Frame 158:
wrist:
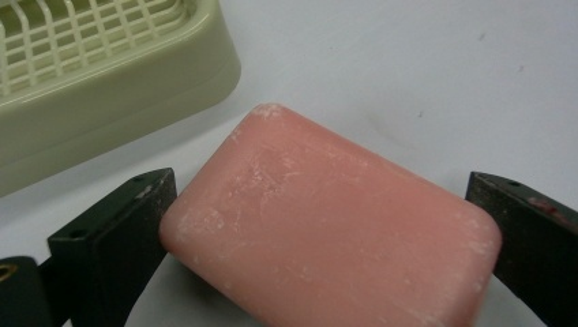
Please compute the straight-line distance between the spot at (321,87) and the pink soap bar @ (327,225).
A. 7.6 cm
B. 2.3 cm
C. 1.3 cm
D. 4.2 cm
A
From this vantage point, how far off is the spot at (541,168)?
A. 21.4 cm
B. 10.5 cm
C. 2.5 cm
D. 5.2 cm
B
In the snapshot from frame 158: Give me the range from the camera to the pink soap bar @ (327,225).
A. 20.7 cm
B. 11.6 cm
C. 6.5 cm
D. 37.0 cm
C
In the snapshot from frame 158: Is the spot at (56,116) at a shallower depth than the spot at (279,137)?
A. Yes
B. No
B
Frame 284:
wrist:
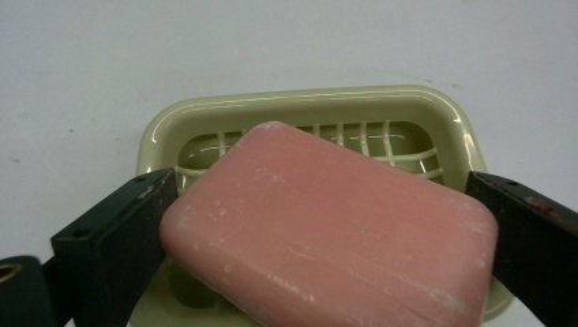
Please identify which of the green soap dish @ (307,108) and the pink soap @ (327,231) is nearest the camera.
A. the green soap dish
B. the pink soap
B
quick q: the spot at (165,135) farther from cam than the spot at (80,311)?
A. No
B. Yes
B
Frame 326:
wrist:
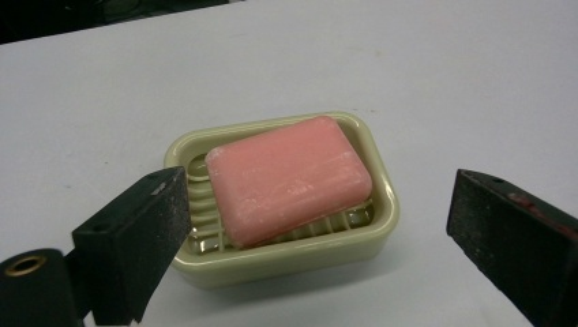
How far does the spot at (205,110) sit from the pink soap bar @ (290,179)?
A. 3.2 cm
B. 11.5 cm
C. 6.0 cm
B
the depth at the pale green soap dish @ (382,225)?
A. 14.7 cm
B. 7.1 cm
A
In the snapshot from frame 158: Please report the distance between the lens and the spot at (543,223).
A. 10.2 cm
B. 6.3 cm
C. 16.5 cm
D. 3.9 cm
B
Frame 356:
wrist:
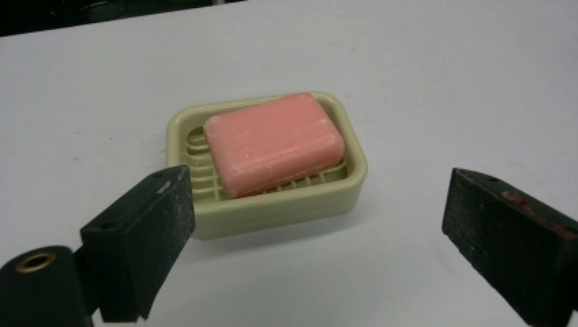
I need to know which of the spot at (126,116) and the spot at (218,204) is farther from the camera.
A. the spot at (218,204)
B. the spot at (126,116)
B
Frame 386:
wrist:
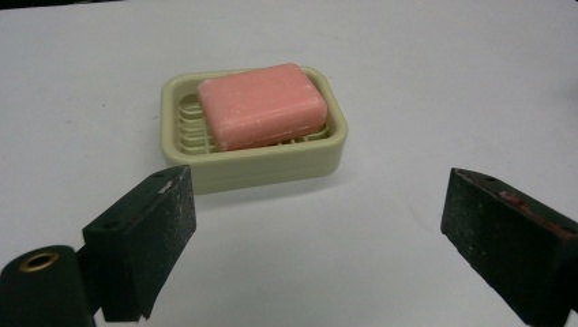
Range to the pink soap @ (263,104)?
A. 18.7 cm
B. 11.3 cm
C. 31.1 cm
A
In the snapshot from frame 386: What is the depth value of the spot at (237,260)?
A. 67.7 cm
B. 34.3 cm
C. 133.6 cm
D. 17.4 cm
D
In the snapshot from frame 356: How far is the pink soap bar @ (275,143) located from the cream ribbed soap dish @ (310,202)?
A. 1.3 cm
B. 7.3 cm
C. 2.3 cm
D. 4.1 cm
D
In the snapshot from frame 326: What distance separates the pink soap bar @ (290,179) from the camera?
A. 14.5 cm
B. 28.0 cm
A
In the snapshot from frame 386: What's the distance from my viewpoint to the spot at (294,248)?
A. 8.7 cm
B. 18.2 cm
B
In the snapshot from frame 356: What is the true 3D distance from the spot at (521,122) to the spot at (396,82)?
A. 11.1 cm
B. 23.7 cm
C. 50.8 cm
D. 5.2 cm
A
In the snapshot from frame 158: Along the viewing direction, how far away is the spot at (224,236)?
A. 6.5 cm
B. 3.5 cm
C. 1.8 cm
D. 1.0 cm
A
